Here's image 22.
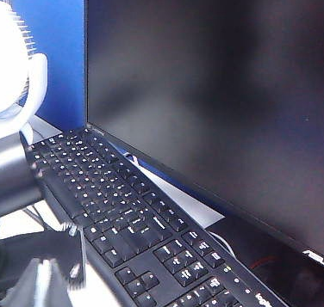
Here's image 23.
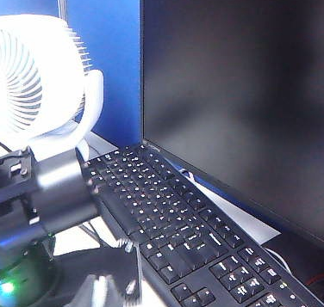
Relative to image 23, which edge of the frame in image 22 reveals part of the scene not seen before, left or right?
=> right
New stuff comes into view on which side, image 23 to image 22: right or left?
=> right
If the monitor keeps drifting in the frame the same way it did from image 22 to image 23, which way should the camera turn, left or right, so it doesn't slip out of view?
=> right
